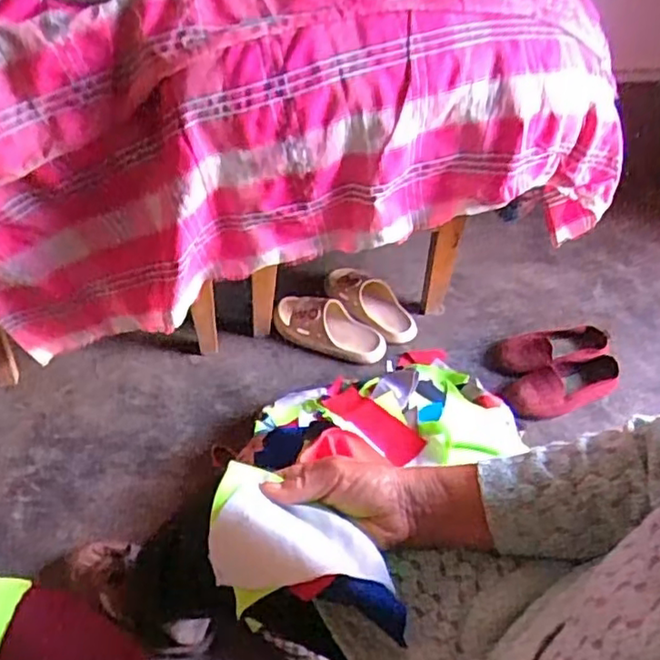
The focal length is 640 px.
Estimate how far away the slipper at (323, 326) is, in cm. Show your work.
Edge pixels: (274, 309), (387, 345)
Physical size across the view ≈ 22.3 cm
Apparent size = √((387 - 274)² + (345 - 309)²) = 119 px
Distance = focal length × physical size / apparent size = 640 × 22.3 / 119 = 119.9 cm
